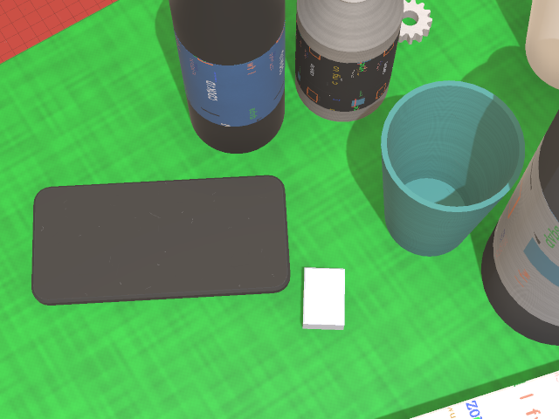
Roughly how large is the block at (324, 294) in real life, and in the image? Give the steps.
True size ≈ 3.5 cm
Endpoints: (323, 328), (325, 268)
Apparent size = sqrt((325 - 323)^2 + (328 - 268)^2) = 60 px
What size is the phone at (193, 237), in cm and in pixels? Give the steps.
True size ≈ 15.1 cm
Endpoints: (33, 246), (287, 233)
Apparent size = sqrt((287 - 33)^2 + (246 - 233)^2) = 254 px
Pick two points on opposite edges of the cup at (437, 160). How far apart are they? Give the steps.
True size ≈ 7.2 cm
Endpoints: (388, 115), (491, 210)
Apparent size = sqrt((491 - 388)^2 + (210 - 115)^2) = 140 px
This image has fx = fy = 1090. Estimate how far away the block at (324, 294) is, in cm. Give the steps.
Distance = focal length * true size / apparent size = 1090 * 3.5 / 60 = 63.6 cm
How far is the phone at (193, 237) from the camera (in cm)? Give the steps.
Distance = focal length * true size / apparent size = 1090 * 15.1 / 254 = 64.8 cm
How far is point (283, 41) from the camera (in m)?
0.59
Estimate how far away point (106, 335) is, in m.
0.64
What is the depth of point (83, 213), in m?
0.65
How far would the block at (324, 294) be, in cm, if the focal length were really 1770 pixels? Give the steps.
Distance = focal length * true size / apparent size = 1770 * 3.5 / 60 = 103.2 cm
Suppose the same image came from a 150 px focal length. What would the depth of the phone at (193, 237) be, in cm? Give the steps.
Distance = focal length * true size / apparent size = 150 * 15.1 / 254 = 8.9 cm
